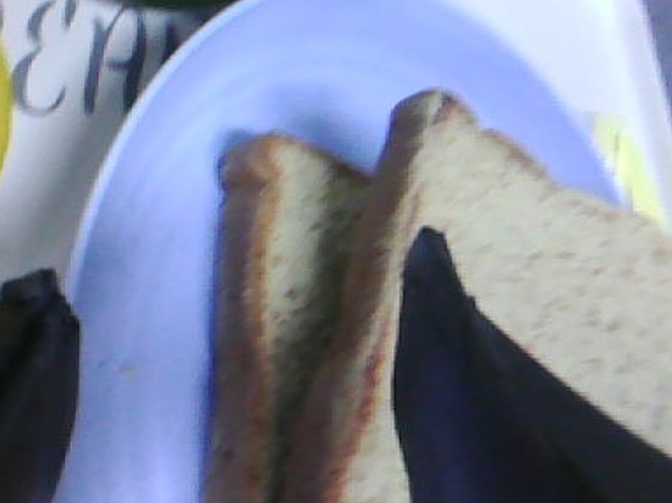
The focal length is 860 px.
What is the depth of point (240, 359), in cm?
19.9
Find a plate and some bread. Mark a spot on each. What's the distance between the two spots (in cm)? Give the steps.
Plate: at (314, 60), depth ≈ 26.2 cm
Bread: at (294, 201), depth ≈ 21.6 cm
Offset across the image ≈ 4.1 cm
Depth offset = 26.2 - 21.6 = 4.6 cm
Straight-line distance = √(offset across the image² + depth offset²) = √(4.1² + 4.6²) = 6.2 cm
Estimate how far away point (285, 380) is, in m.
0.19
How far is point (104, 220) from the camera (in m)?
0.18
